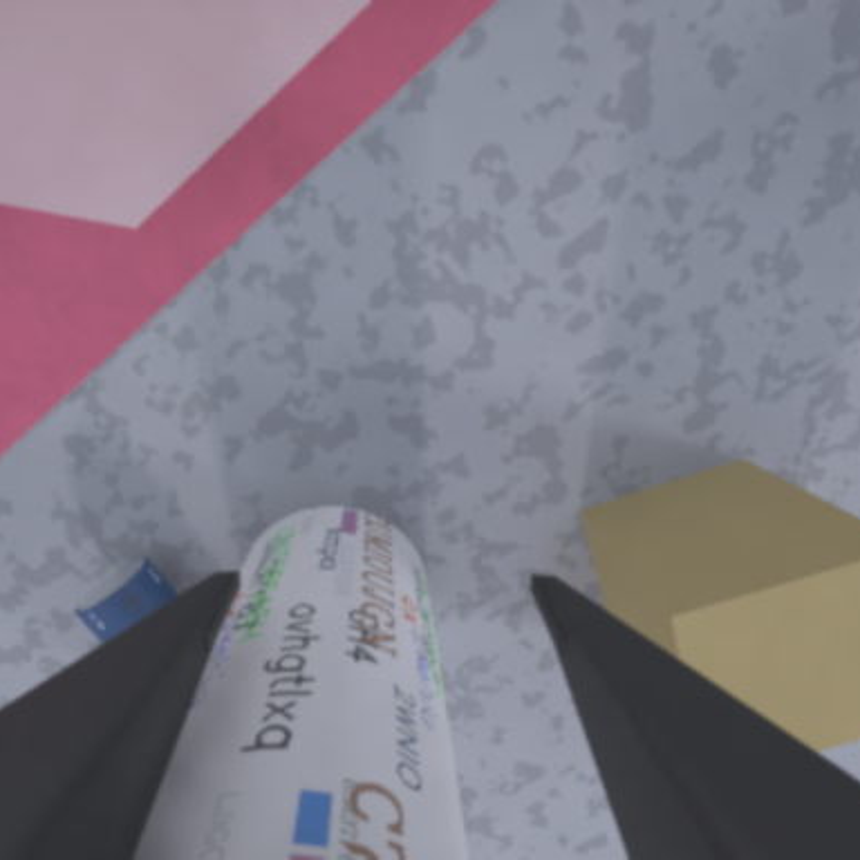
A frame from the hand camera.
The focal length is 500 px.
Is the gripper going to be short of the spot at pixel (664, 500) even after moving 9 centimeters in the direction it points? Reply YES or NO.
NO

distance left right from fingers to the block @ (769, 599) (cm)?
right by 9.3

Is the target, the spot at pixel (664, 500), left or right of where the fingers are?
right

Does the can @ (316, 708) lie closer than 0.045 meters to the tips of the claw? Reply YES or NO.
YES

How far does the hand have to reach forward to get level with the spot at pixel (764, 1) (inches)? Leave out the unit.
2.4

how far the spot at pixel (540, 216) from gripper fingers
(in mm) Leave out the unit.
112

